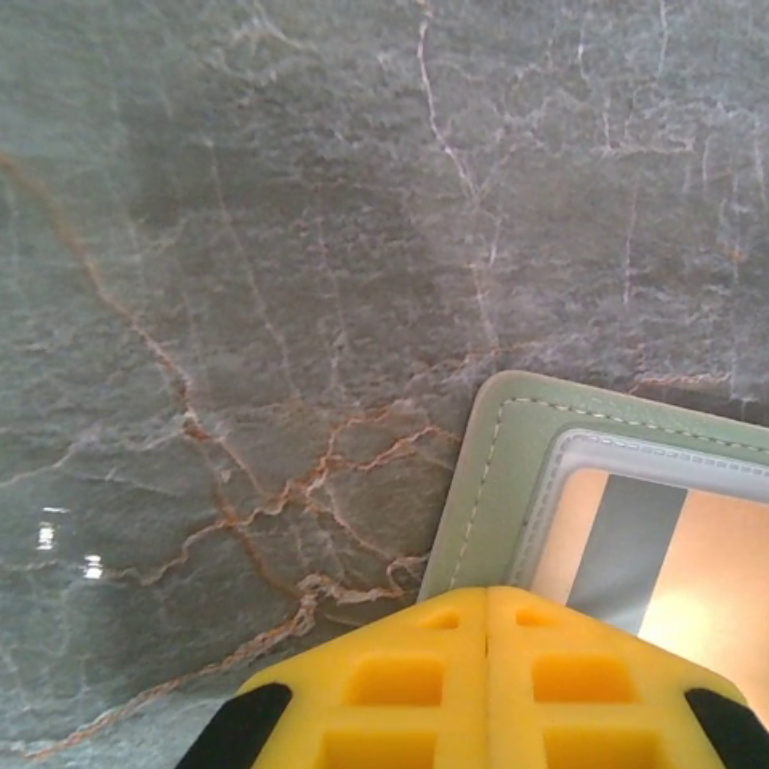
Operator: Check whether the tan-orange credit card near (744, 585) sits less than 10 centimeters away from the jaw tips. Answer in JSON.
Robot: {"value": true}
